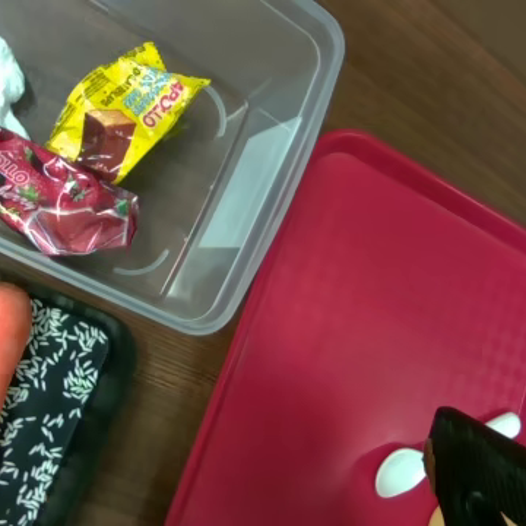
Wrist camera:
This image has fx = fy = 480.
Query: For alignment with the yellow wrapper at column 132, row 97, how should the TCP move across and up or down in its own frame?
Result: Left 4.1 cm and up 3.8 cm.
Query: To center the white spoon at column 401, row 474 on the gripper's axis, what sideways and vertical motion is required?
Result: Right 15.2 cm and down 22.9 cm.
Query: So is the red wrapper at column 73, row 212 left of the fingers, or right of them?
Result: Left.
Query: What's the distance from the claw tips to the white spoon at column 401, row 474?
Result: 32.9 cm.
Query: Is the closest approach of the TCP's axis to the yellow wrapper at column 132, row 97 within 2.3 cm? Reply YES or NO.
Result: NO.
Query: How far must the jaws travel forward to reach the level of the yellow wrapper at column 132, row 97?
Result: 22.1 cm.
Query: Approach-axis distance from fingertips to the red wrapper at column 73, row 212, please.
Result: 17.6 cm.
